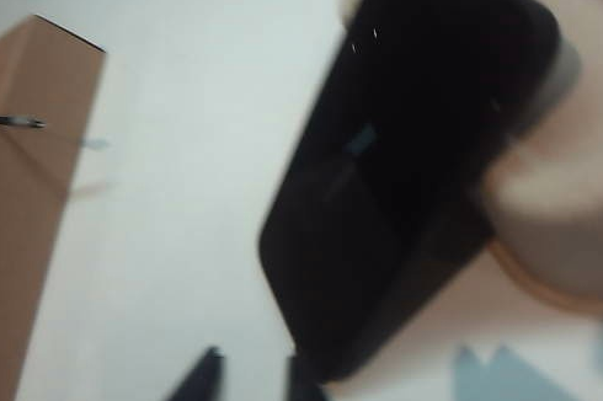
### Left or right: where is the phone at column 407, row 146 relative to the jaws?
right

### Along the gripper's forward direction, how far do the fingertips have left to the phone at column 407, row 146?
~8.6 cm

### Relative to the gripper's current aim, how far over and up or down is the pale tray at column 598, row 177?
8.2 cm right; 0.0 cm up

